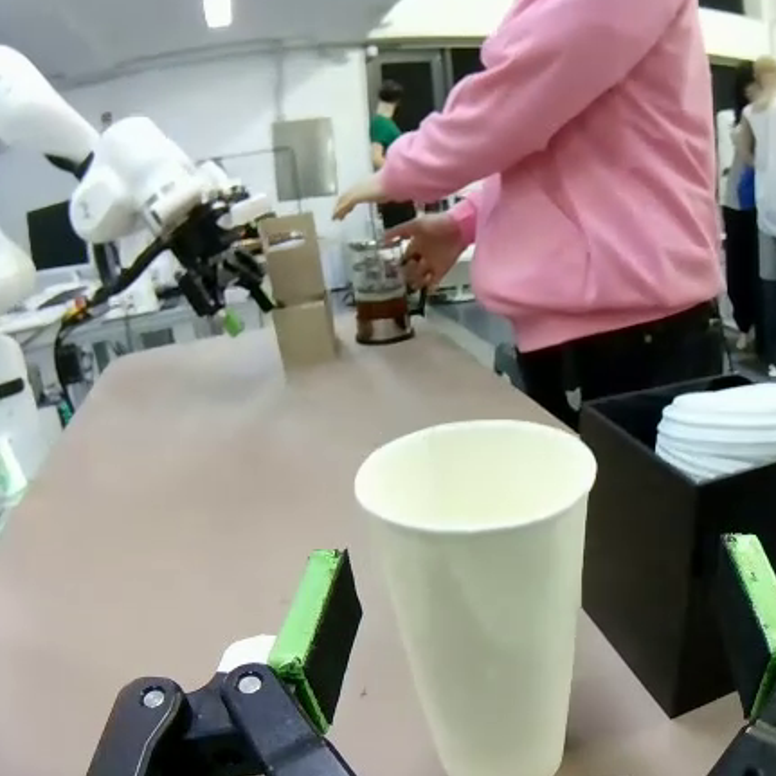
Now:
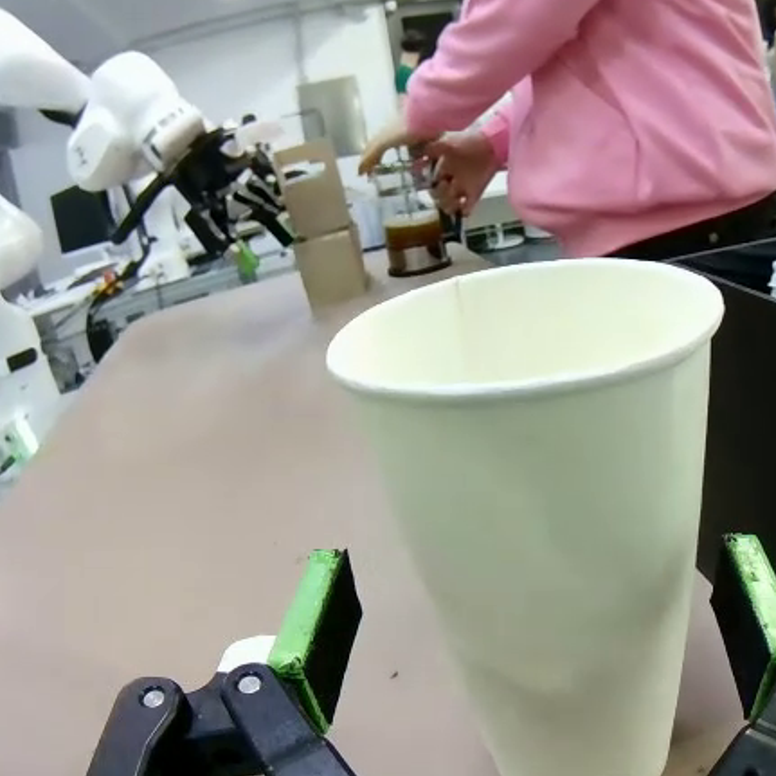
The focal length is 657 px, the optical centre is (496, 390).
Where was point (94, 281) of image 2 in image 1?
[64, 304]
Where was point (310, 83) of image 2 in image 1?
[286, 121]
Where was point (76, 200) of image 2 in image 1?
[52, 221]
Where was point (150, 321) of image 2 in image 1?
[130, 363]
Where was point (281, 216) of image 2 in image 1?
[264, 284]
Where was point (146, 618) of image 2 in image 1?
[158, 642]
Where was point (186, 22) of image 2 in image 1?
[172, 48]
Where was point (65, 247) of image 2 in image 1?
[38, 265]
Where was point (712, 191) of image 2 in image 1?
[650, 301]
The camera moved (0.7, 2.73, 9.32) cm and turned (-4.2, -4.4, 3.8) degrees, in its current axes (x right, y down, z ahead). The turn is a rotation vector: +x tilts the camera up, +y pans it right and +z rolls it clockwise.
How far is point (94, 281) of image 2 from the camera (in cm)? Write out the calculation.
In image 1: (64, 304)
Lens distortion: too large to triangulate
Depth by eye ≈ 239.4 cm
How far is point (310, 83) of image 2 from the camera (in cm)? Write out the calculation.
In image 1: (286, 121)
Lens distortion: too large to triangulate
Depth by eye ≈ 589.1 cm
